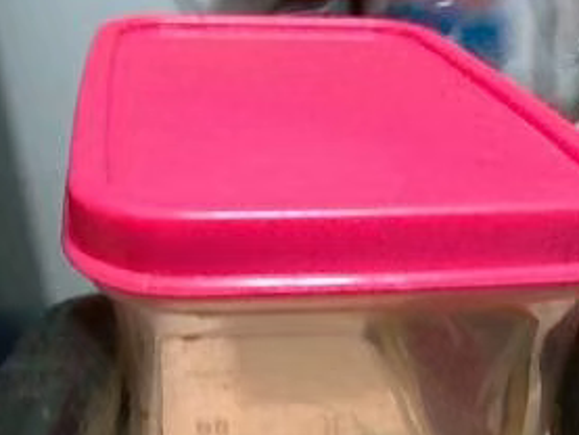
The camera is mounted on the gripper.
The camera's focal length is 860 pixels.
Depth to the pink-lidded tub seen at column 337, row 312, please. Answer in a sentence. The distance between the lens and the pink-lidded tub seen at column 337, row 312 is 8.9 centimeters.
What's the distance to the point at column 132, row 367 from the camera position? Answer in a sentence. The point at column 132, row 367 is at a depth of 9.1 centimeters.
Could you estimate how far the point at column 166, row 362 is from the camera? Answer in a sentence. The depth of the point at column 166, row 362 is 9.0 centimeters.
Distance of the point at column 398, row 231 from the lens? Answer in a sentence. The point at column 398, row 231 sits 8.4 centimeters from the camera.
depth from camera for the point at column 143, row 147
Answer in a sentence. The distance between the camera and the point at column 143, row 147 comes out to 10.2 centimeters.
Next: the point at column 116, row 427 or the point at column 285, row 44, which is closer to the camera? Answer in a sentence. Out of the point at column 116, row 427 and the point at column 285, row 44, closest to the camera is the point at column 116, row 427.
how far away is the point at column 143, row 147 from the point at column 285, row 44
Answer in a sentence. Measured in 3D, the distance from the point at column 285, row 44 to the point at column 143, row 147 is 6.3 centimeters.
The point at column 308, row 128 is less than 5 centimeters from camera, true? No.
